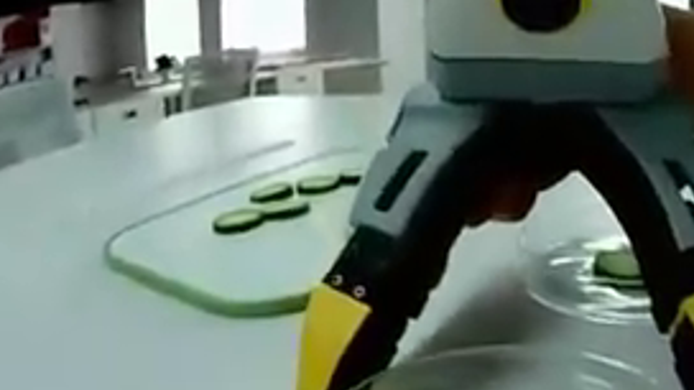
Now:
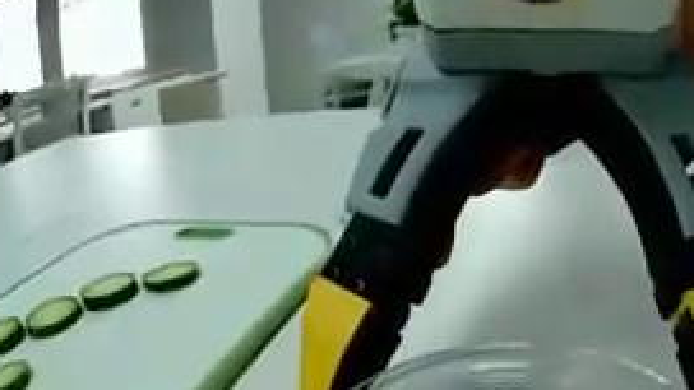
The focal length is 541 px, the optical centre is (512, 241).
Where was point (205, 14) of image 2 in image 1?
[370, 4]
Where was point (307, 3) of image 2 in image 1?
hidden
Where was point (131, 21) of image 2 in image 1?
[294, 3]
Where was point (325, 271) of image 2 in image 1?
moved
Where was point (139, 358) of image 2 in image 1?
hidden
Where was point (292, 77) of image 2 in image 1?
hidden
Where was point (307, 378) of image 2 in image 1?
moved
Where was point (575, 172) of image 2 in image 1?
hidden
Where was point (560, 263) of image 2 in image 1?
hidden
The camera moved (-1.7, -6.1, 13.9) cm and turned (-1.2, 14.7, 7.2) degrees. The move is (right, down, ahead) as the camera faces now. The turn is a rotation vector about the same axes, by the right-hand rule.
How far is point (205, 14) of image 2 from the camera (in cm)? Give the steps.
Match in image 1: (370, 4)
Lens distortion: too large to triangulate
Depth ≈ 343.1 cm
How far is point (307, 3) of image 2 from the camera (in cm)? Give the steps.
Match in image 1: hidden, so can't triangulate
Depth ≈ 453.6 cm
